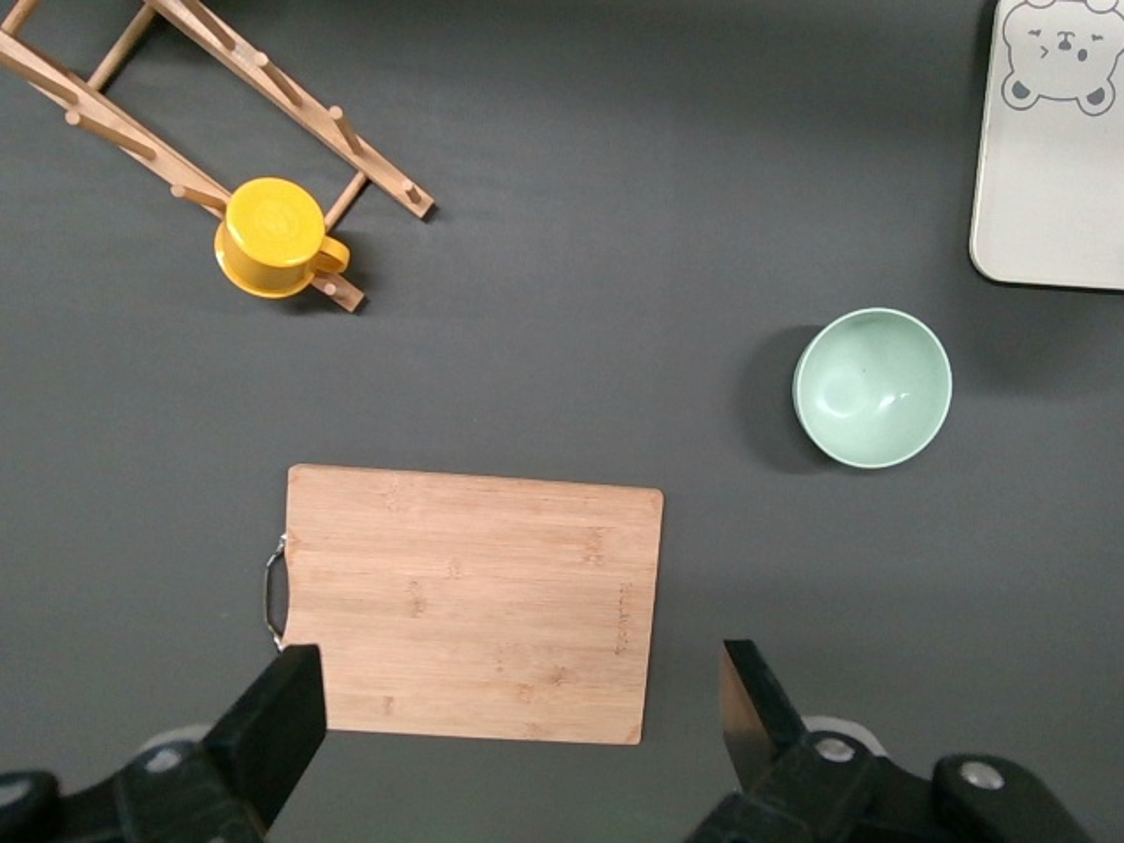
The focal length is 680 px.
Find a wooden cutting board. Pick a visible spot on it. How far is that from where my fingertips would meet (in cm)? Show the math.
Where the fingertips would meet: at (524, 686), depth ≈ 16.4 cm
Wooden cutting board: at (475, 606), depth ≈ 61.4 cm
Forward = object depth - fingertip depth = 61.4 - 16.4 = 45.0 cm
Right of the fingertips ≈ -7.3 cm
Down from the fingertips ≈ 9.8 cm
Distance = √(forward² + right² + down²) = √(45.0² + (-7.3)² + 9.8²) = 46.6 cm
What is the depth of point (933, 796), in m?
0.100
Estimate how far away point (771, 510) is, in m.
0.629
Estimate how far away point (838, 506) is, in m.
0.632
